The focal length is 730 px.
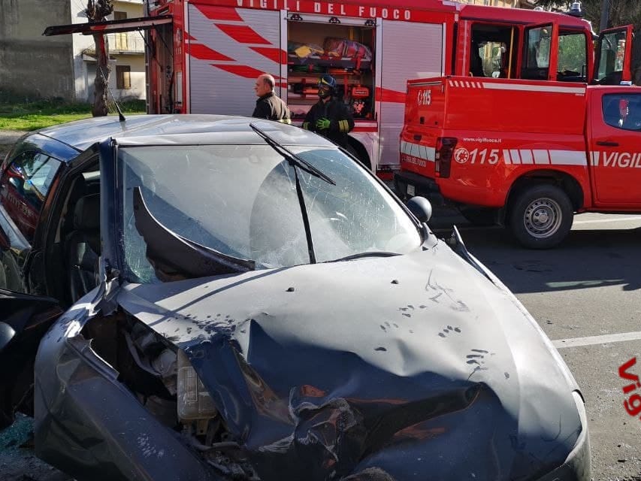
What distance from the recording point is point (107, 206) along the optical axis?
325 centimetres

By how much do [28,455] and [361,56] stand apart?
8.59 metres

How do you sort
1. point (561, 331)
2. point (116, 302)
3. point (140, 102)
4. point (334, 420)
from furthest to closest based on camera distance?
point (140, 102) > point (561, 331) > point (116, 302) > point (334, 420)

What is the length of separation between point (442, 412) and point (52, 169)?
9.17 feet

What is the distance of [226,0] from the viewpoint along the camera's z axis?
997cm

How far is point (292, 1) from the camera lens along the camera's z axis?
1028cm

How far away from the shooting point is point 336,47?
10.9m

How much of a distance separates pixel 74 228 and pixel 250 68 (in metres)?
6.78

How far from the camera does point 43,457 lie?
255cm

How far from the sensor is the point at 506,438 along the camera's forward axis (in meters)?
2.31

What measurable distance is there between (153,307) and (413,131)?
6.71 metres

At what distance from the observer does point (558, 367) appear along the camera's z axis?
2742mm

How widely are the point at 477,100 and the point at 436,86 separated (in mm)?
521

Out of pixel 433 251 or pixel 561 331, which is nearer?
pixel 433 251

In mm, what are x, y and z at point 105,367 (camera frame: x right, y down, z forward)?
(-725, 428, 2510)

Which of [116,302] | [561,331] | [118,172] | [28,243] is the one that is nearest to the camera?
[116,302]

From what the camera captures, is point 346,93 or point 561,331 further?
point 346,93

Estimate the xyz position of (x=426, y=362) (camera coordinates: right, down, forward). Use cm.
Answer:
(36, 42, 247)

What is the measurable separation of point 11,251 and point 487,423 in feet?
9.93

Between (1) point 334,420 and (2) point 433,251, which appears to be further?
(2) point 433,251

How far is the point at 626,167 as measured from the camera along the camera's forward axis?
8265 millimetres

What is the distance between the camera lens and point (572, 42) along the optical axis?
1107 centimetres

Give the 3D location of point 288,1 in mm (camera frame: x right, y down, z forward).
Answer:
(-447, -3345, 10235)
